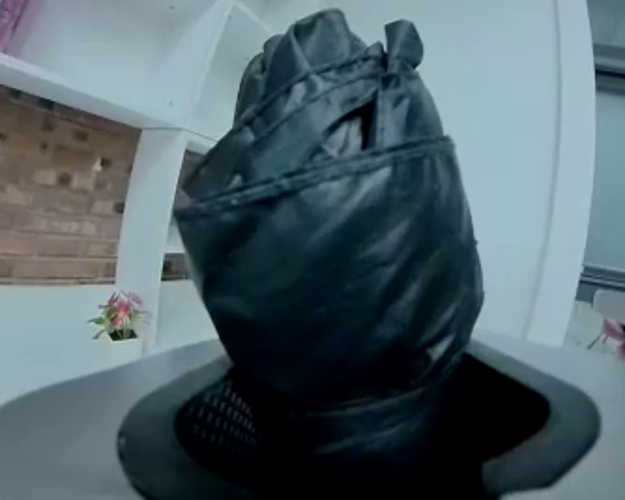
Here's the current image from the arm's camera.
- closer to camera (the surface at (133, 330) vs the surface at (193, 304)): the surface at (133, 330)
- closer to camera (the surface at (610, 175) vs the surface at (519, 58)): the surface at (519, 58)
- distance camera to the surface at (493, 94): 61.6cm
- the surface at (519, 58) to the surface at (610, 175) straight line: 62.8cm
